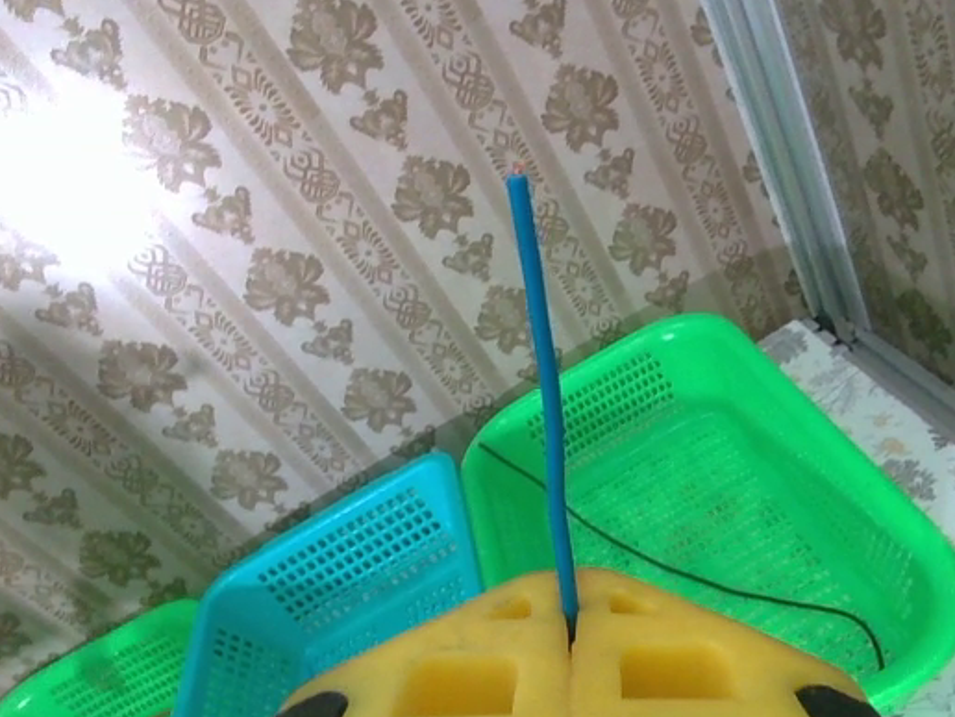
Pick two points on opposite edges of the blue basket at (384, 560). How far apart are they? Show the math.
Real size ~ 26.8 cm
Edge pixels: (174, 712), (461, 502)
Size in the image = sqrt((461 - 174)**2 + (712 - 502)**2) = 356 px
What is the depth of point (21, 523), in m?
0.619
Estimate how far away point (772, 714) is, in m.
0.061
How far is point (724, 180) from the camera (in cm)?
65.7
